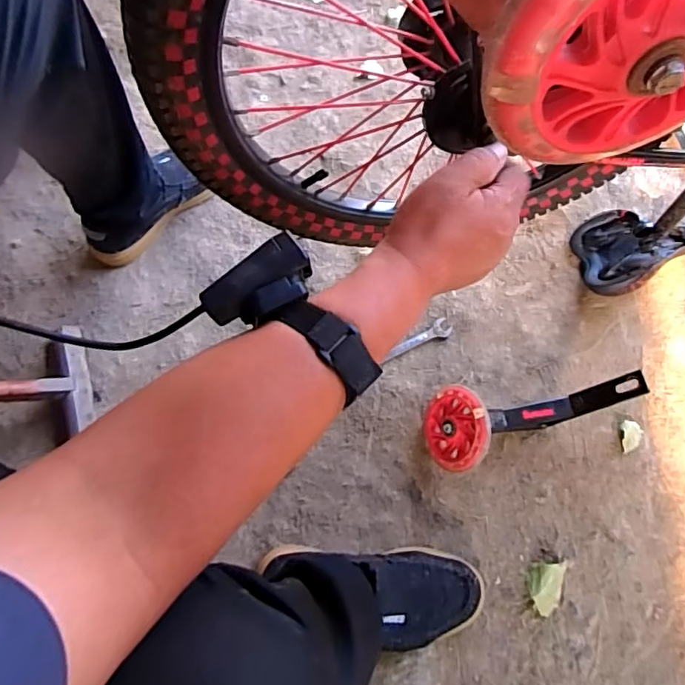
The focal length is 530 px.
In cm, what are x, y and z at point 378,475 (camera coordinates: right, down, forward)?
(5.4, 17.6, 75.4)

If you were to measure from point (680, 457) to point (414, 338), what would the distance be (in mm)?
415

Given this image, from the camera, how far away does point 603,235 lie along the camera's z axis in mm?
777

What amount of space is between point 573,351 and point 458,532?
1.023 ft

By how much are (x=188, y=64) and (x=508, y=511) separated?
25.54 inches

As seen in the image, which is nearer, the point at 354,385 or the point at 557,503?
the point at 354,385

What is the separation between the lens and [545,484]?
73.8cm

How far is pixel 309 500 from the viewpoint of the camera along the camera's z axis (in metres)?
0.740

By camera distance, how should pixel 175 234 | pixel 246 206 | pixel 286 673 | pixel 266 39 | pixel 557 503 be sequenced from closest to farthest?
pixel 286 673 < pixel 246 206 < pixel 557 503 < pixel 175 234 < pixel 266 39

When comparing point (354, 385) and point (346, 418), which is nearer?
point (354, 385)

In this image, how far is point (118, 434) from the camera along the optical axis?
282 millimetres

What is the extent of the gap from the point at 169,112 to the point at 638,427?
72.0 centimetres

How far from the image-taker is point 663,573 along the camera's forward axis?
0.699 metres

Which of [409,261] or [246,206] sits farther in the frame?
[246,206]

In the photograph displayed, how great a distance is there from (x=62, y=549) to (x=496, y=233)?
288 mm

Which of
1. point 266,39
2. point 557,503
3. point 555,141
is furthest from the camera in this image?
point 266,39

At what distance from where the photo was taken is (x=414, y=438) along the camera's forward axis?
76.0 cm

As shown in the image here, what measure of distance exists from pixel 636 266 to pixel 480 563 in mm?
480

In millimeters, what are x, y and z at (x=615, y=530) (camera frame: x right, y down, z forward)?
(367, 249, 708)

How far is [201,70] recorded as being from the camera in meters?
0.360

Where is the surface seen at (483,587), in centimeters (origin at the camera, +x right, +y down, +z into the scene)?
(18.6, 31.1, 71.4)

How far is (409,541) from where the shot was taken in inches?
28.71

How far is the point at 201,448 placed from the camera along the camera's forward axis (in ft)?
0.899
